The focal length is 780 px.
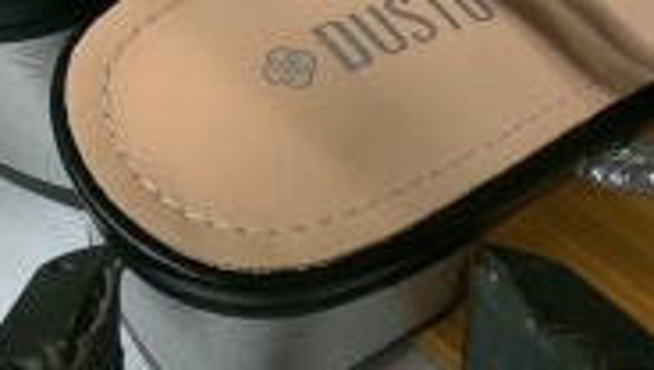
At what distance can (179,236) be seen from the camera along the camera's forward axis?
0.229 feet

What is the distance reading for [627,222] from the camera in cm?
15.7

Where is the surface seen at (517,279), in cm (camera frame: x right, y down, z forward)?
(2.1, 1.1, 9.0)

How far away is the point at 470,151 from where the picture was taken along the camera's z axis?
0.084 metres

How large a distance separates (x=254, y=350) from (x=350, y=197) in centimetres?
2.3

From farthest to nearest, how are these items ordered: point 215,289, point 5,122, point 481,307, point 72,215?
point 72,215
point 5,122
point 481,307
point 215,289

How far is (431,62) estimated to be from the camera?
90 mm

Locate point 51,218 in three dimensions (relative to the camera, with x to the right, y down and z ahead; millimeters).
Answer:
(-57, 7, 155)

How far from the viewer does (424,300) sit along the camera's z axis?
10.9cm

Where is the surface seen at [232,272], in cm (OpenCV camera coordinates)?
(-0.9, 0.8, 6.9)

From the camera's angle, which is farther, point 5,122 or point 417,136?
point 5,122

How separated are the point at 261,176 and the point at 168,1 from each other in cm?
2.5

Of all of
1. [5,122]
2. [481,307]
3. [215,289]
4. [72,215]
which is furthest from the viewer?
[72,215]

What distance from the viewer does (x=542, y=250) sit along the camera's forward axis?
0.153 m

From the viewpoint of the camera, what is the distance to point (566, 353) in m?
0.077

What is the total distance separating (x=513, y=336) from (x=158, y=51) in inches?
1.94

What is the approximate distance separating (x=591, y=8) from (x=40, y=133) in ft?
0.282

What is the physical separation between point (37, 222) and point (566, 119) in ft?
0.354

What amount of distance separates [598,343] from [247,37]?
48 millimetres

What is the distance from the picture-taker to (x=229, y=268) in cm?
6.9

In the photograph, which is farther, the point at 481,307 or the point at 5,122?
the point at 5,122

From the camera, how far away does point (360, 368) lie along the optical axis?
137mm

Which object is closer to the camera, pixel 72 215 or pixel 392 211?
pixel 392 211
